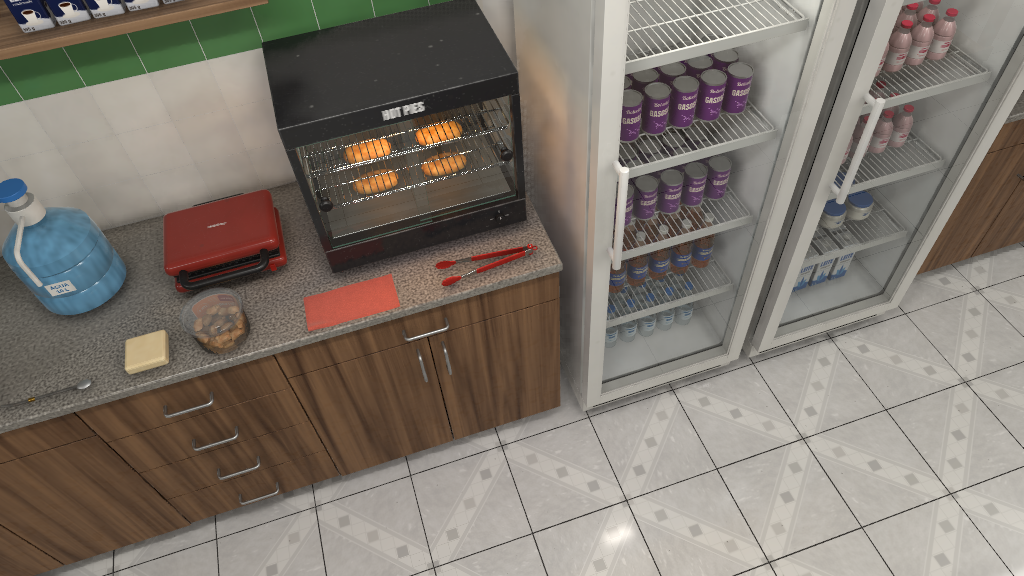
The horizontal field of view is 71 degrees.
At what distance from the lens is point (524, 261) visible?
1.949 meters

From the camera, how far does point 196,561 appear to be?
7.825 ft

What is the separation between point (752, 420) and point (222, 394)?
70.75 inches

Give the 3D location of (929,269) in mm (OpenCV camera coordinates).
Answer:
(1664, -74, 2847)

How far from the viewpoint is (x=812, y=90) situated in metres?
1.721

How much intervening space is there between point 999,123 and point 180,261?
7.609 ft

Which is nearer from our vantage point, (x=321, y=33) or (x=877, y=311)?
(x=321, y=33)

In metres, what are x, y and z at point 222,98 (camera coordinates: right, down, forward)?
(-0.788, -0.516, 1.945)

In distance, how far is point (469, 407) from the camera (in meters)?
2.371

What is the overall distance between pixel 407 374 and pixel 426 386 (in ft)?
0.335

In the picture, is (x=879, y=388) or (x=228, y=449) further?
(x=879, y=388)

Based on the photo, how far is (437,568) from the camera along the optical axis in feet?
7.627

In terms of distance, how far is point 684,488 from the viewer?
244.9 centimetres

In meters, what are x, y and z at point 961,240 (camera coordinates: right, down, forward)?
(1.733, -0.183, 2.754)

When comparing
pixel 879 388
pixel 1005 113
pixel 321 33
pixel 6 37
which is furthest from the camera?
pixel 879 388

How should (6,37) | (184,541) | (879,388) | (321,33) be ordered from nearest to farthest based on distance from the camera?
(6,37)
(321,33)
(184,541)
(879,388)

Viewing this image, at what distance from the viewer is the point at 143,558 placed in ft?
7.880

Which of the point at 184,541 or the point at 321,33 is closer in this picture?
the point at 321,33

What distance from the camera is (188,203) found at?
7.067ft

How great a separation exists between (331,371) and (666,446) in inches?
48.77

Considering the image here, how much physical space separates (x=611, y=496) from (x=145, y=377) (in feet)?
4.929

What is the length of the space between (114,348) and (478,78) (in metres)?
1.158

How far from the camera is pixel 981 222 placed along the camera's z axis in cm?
270.0
